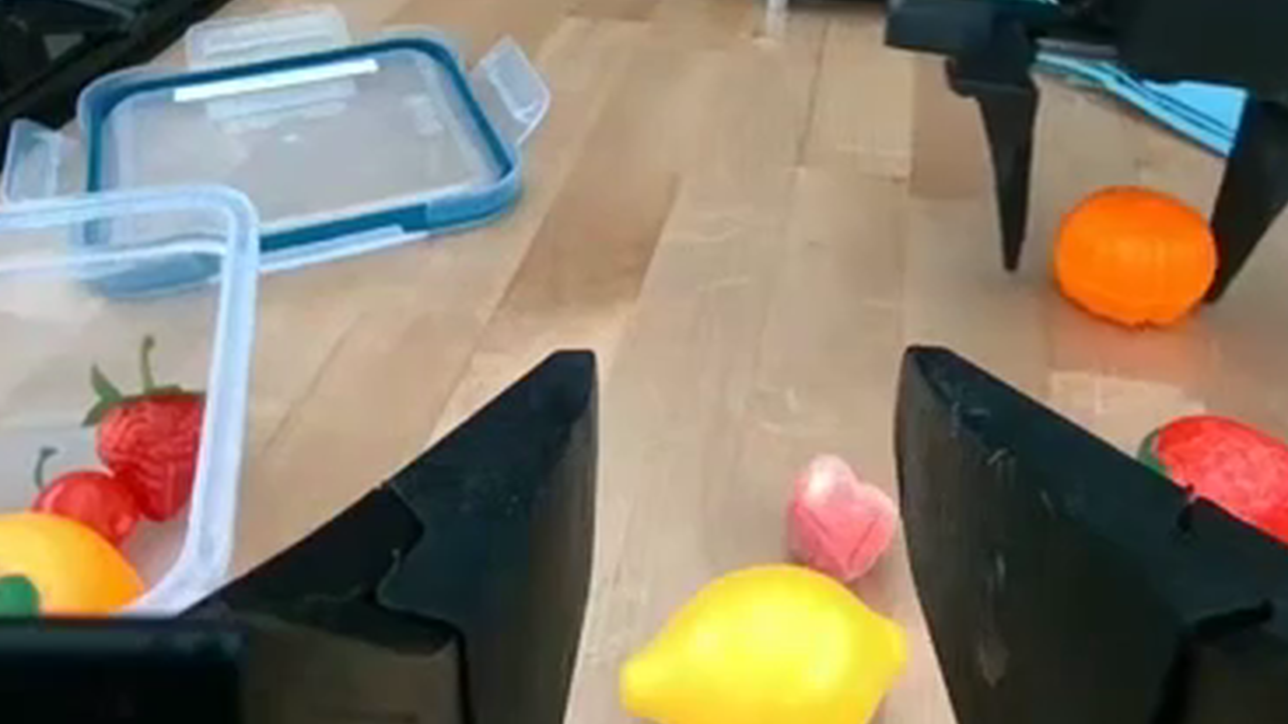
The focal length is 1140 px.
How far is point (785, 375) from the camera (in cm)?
36.9
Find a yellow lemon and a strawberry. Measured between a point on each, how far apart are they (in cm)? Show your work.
Yellow lemon: pixel (768, 666), depth ≈ 23.8 cm
Strawberry: pixel (145, 424), depth ≈ 31.2 cm
Gap across the image ≈ 16.9 cm
Depth gap = 31.2 - 23.8 = 7.4 cm
Distance = √(gap across the image² + depth gap²) = √(16.9² + 7.4²) = 18.4 cm
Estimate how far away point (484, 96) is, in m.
0.520
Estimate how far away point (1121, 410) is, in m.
0.354
